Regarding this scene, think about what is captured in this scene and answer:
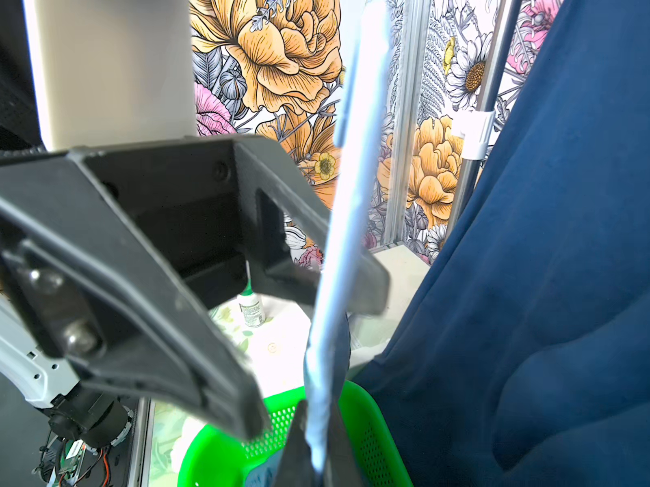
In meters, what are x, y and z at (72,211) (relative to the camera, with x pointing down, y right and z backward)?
(-0.007, -0.060, -0.062)

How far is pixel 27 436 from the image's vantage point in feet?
1.42

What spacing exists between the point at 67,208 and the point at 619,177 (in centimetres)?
27.7

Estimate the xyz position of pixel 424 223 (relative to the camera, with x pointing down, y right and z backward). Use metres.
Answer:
(-0.050, 0.270, -0.762)

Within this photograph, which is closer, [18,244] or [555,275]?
[18,244]

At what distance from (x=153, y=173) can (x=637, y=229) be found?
9.68 inches

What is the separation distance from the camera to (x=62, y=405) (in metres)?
0.34

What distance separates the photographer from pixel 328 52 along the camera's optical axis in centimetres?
58.4

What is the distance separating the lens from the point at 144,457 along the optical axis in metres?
0.41

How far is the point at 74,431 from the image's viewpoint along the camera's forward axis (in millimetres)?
359

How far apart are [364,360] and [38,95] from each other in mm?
514

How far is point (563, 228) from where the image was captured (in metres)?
0.23

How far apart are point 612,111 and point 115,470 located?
0.69 meters

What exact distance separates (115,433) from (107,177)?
514 mm

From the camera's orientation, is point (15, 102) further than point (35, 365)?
No

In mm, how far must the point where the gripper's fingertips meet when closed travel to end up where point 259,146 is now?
96

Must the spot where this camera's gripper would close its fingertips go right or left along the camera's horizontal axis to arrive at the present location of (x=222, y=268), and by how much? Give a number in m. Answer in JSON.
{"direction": "left", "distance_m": 0.044}

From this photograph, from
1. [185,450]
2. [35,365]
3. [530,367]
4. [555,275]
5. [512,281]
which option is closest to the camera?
[530,367]

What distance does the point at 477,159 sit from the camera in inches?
13.59

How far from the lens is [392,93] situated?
682 mm

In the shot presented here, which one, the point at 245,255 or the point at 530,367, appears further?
the point at 530,367

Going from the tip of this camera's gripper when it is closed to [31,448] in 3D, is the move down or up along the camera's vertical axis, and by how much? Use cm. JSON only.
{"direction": "down", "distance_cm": 26.2}

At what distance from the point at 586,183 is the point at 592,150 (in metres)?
0.02

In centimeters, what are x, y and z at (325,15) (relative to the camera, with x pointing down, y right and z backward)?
(-41.4, -0.1, -55.1)

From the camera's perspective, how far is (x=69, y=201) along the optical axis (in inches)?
2.53

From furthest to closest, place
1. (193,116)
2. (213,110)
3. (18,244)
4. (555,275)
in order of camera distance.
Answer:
(213,110)
(555,275)
(193,116)
(18,244)

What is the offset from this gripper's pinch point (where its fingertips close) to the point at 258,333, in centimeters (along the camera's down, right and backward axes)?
(13.3, -14.6, -50.0)
